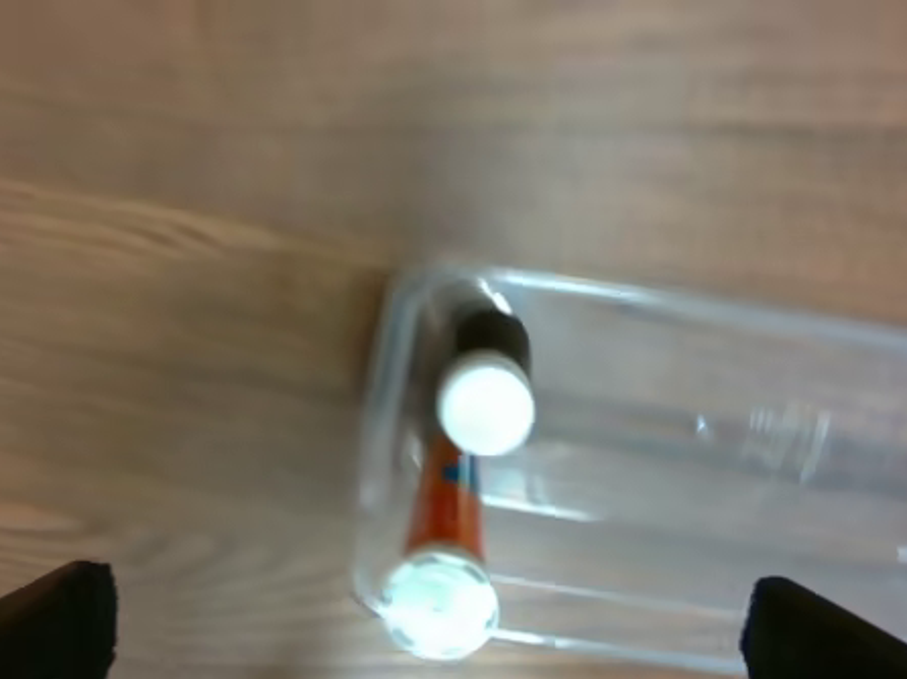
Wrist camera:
Does the white ribbed cap @ column 487, row 395 measure narrower than 13 mm? Return a boolean.
False
The container @ column 834, row 454 is fixed. To meet it, should the white ribbed cap @ column 487, row 395 go farther from the camera or closer to the camera? Reply with one of those two words.
Farther
Which direction, right or left, gets the white ribbed cap @ column 487, row 395 over to the container @ column 834, row 454?
Right
